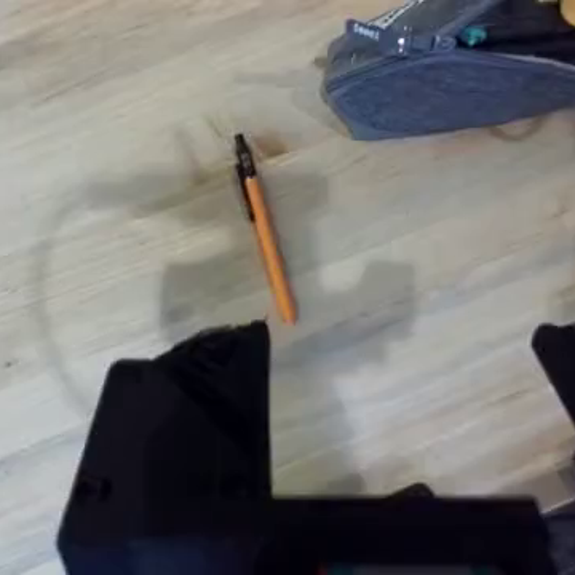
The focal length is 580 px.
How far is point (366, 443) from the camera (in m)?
0.471
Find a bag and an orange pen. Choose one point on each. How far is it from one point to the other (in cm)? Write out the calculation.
Bag: pixel (492, 80), depth ≈ 37.2 cm
Orange pen: pixel (265, 232), depth ≈ 43.6 cm
Gap in the image plane ≈ 17.1 cm
Depth gap = 43.6 − 37.2 = 6.4 cm
Distance = √(gap in the image plane² + depth gap²) = √(17.1² + 6.4²) = 18.3 cm
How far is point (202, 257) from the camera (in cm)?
44.0
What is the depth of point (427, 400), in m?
0.474
